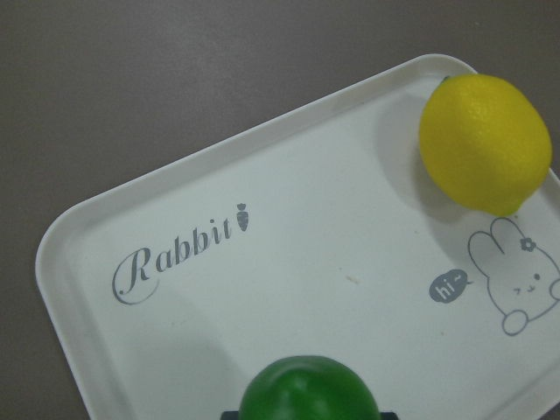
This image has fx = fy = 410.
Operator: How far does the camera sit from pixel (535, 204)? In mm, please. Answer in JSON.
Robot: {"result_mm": 271}
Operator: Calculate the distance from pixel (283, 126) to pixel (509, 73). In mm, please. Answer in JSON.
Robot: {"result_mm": 183}
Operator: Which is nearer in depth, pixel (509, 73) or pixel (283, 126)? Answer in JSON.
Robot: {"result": "pixel (283, 126)"}
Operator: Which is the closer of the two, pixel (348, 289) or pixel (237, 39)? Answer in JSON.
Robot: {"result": "pixel (348, 289)"}
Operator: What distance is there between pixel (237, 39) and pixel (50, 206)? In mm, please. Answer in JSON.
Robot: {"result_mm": 164}
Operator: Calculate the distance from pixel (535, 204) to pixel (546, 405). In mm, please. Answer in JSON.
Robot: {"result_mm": 124}
